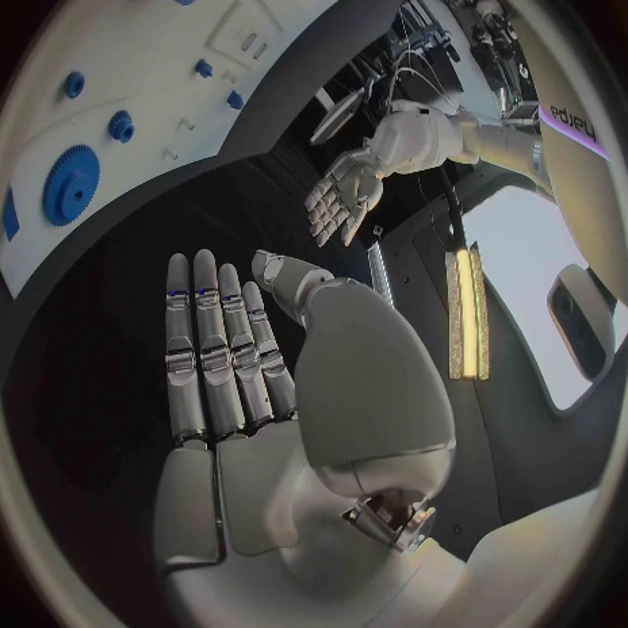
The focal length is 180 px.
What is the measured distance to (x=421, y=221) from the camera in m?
2.04

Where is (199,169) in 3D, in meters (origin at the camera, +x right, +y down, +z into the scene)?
(-0.264, -0.269, 0.323)

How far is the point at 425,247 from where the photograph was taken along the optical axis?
184.6cm

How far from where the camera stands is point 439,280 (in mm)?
1561

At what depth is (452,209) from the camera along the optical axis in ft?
1.75

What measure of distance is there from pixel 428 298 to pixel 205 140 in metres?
1.90

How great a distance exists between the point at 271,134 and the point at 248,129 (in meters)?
0.20

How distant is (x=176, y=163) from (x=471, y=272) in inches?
32.26

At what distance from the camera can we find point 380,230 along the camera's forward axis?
261.8cm

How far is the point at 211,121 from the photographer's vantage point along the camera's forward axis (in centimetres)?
20.9

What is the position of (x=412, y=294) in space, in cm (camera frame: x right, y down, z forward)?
(104.3, -16.6, 178.1)

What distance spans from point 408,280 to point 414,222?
78.2 cm

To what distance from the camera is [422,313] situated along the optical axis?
1594 millimetres

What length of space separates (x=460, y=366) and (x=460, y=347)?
4.8 cm

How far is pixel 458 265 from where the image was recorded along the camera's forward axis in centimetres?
51.2

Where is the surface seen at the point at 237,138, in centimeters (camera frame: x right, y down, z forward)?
(-19.5, -36.3, 36.2)

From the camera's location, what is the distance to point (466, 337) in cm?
46.8
